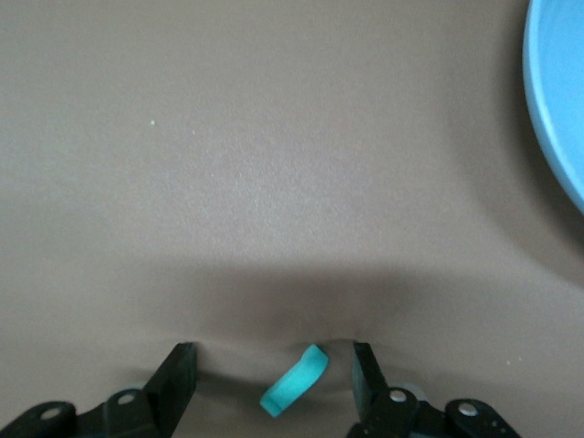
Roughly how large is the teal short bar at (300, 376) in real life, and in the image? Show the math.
Real size ≈ 3.3 cm
Opposite edges: (267, 412), (324, 352)
Size in the image = √((324 - 267)² + (412 - 352)²) = 83 px
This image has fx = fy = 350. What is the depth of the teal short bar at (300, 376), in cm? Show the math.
Distance from the camera = focal length · real size / size in the image = 350 · 3.3 / 83 = 13.9 cm
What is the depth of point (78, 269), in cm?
15.8
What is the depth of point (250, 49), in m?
0.161
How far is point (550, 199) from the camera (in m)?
0.153
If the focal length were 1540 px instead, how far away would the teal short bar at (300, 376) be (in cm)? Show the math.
Distance from the camera = focal length · real size / size in the image = 1540 · 3.3 / 83 = 61.2 cm
